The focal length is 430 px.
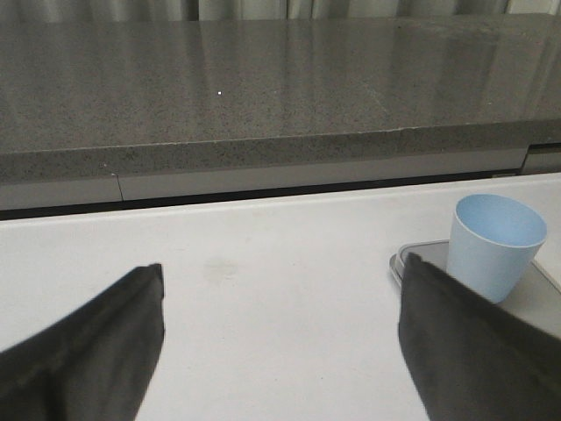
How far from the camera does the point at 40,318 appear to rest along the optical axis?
42.7 centimetres

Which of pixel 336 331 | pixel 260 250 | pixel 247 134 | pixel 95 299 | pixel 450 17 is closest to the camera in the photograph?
pixel 95 299

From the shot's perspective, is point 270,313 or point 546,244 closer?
point 270,313

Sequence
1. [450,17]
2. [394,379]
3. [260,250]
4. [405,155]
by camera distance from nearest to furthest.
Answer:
[394,379] → [260,250] → [405,155] → [450,17]

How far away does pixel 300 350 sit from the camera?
1.328 ft

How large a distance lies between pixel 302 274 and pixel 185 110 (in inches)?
11.41

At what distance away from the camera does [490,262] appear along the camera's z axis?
1.216 ft

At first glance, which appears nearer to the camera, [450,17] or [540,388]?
[540,388]

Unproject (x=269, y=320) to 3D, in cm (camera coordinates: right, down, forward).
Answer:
(-1.2, 13.0, 43.2)

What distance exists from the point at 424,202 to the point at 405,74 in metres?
0.261

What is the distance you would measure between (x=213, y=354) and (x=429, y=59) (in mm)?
673

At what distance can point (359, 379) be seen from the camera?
1.256 ft

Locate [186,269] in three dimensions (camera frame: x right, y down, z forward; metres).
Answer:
(-0.107, 0.089, 0.486)

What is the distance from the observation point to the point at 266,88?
0.685m

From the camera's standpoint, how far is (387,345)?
412 millimetres

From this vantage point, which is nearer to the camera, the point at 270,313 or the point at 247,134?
the point at 270,313

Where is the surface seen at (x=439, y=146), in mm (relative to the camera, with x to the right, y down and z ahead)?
(220, -62, 599)

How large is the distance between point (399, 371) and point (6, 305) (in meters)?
0.391

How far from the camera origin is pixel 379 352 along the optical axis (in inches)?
15.97

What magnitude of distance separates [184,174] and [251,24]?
59.4 cm

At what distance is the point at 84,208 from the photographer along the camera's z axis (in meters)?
0.569

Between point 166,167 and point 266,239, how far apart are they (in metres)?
0.157

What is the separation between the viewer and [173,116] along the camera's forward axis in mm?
594
